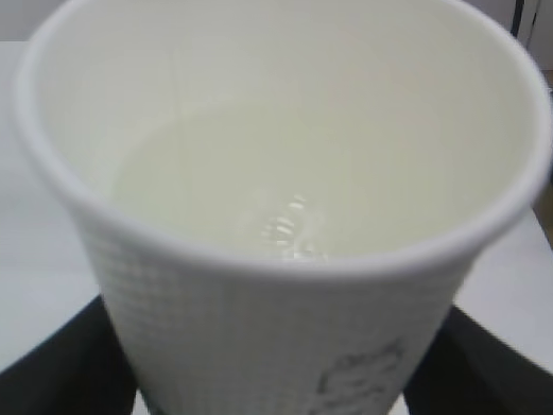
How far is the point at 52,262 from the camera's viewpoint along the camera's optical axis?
1.048 feet

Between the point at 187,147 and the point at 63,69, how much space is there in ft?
0.153

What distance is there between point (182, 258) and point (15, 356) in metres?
0.256

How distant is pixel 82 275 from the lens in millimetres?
310

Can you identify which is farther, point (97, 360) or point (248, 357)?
point (97, 360)

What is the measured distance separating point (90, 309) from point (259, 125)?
5.9 cm

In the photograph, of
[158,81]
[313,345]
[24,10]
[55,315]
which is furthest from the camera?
[24,10]

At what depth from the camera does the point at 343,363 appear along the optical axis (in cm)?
6.8

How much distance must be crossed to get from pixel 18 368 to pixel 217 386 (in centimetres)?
3.3

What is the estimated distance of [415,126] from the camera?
114 mm

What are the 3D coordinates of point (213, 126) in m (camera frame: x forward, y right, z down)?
(0.127, -0.015, -0.020)

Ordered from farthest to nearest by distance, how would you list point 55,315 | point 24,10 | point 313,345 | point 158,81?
1. point 24,10
2. point 55,315
3. point 158,81
4. point 313,345

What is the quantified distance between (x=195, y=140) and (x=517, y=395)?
0.085m

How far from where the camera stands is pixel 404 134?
0.117 m

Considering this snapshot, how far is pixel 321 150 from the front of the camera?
0.437ft

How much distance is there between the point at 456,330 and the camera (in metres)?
0.095

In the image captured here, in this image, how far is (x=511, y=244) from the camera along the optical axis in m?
0.323

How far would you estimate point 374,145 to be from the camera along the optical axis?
0.125 metres

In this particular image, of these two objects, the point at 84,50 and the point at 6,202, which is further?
the point at 6,202

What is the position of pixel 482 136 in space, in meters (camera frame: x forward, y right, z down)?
(0.096, 0.037, -0.013)

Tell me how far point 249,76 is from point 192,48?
16 mm

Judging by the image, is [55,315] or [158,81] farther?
[55,315]

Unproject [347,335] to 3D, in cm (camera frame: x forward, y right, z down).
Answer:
(6.2, 0.8, 1.5)
